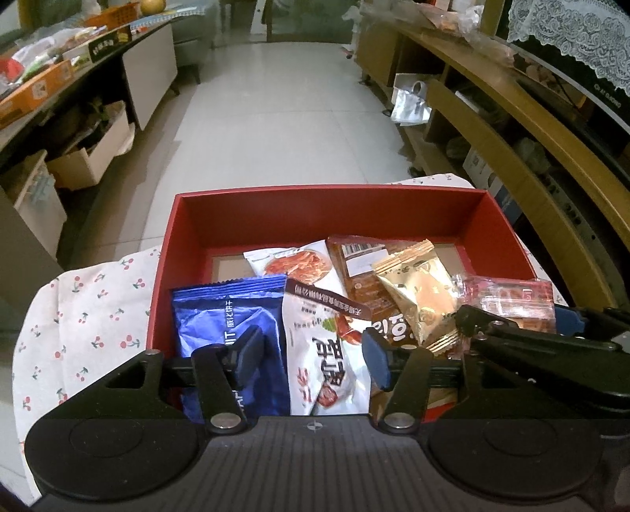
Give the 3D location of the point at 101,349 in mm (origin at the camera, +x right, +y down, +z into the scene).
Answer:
(-184, 74, 198)

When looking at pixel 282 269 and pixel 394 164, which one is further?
pixel 394 164

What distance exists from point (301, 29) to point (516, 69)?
6.161 feet

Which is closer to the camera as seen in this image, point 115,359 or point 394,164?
point 115,359

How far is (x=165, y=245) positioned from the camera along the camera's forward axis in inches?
7.20

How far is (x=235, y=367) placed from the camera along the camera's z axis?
100 millimetres

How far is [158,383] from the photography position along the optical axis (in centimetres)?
7.1

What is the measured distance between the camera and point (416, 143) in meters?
0.697

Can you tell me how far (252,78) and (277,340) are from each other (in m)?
1.452

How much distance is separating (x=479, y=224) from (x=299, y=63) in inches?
63.40

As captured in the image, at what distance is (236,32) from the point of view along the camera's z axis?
79.37 inches

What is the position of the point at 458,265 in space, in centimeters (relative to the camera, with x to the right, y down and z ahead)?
(14.6, 0.1, 27.3)

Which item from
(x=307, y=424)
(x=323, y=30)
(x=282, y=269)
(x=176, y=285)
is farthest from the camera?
(x=323, y=30)

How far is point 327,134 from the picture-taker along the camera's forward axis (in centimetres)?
92.0

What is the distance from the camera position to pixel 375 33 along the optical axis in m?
0.913

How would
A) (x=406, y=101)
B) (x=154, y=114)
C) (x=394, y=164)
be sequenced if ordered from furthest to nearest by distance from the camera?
(x=154, y=114) > (x=394, y=164) > (x=406, y=101)

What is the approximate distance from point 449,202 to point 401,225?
0.168 ft

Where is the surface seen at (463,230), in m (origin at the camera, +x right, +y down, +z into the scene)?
(0.156, -0.035, 0.279)

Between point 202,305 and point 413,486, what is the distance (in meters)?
0.155

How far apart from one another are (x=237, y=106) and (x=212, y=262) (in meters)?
1.007

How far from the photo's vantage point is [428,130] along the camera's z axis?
0.671 meters

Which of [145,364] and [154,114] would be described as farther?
[154,114]

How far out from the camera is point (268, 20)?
170.9 cm
